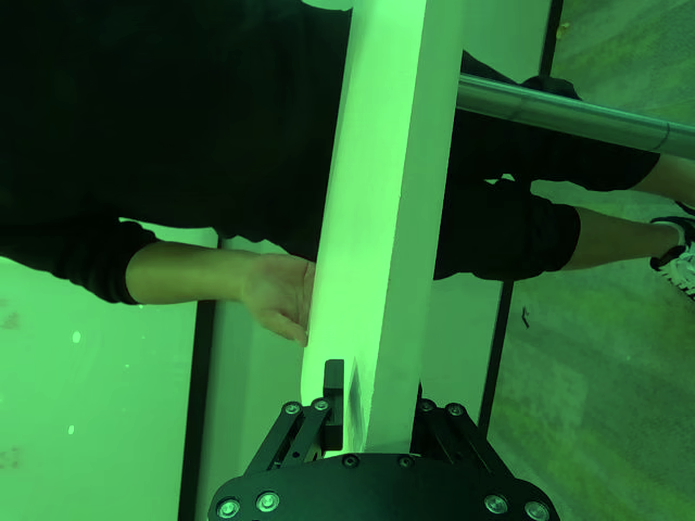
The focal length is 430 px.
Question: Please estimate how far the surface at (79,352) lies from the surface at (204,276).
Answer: 1.00 m

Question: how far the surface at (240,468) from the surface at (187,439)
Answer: 0.21 m

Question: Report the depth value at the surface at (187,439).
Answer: 1.36 m

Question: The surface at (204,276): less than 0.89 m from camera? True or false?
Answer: True

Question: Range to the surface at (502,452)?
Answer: 1.45 m

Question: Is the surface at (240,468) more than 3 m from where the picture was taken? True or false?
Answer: False

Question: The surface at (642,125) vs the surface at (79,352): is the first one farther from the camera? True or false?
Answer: False

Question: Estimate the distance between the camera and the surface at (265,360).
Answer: 1.38 m

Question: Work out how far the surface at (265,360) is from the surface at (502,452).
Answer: 0.87 m

